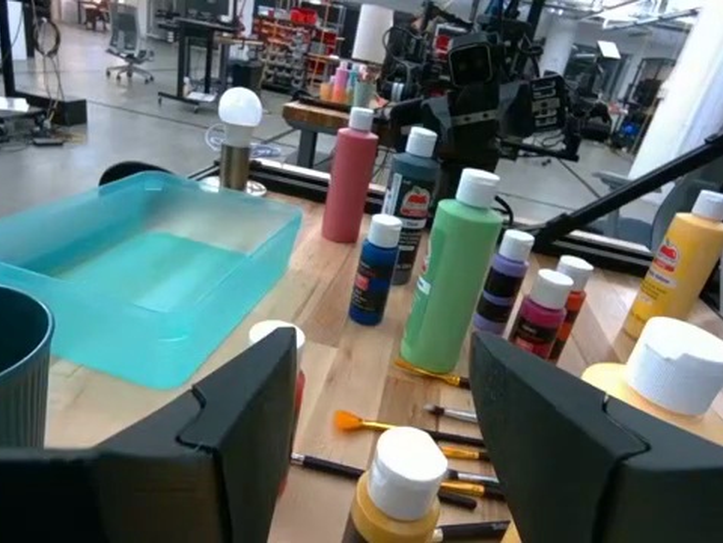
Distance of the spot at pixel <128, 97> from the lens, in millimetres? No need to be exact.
4114 millimetres.

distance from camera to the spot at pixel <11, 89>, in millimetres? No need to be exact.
3193 millimetres.

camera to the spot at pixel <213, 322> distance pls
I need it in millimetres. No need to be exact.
365 millimetres.

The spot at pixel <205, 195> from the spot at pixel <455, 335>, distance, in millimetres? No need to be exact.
320 millimetres.

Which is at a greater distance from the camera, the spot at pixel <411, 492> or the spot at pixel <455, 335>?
The spot at pixel <455, 335>.

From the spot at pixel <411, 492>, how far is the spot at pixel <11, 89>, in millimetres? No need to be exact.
4072 millimetres.

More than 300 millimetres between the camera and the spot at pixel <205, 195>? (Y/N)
Y.

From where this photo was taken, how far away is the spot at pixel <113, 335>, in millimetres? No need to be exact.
317 millimetres.

